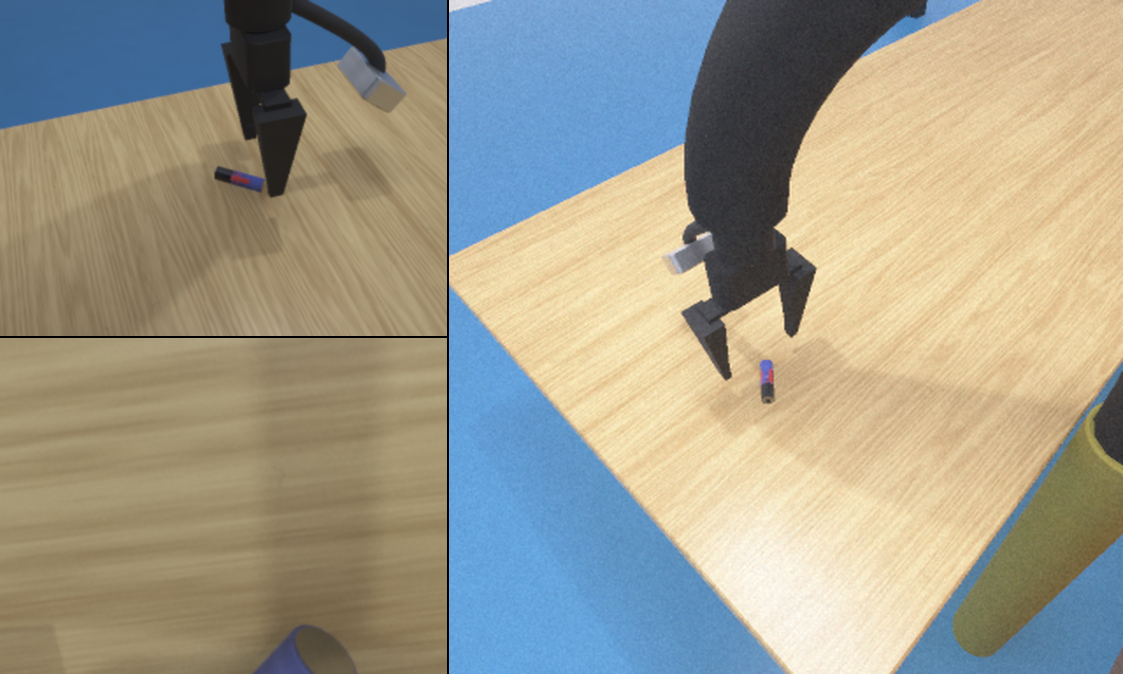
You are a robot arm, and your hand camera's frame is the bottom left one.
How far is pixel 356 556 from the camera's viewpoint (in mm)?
122

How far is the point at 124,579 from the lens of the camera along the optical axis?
0.414 feet

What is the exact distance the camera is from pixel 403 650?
5.27 inches

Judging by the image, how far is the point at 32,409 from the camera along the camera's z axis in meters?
0.110

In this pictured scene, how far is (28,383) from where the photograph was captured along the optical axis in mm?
108

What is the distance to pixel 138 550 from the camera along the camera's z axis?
0.123m
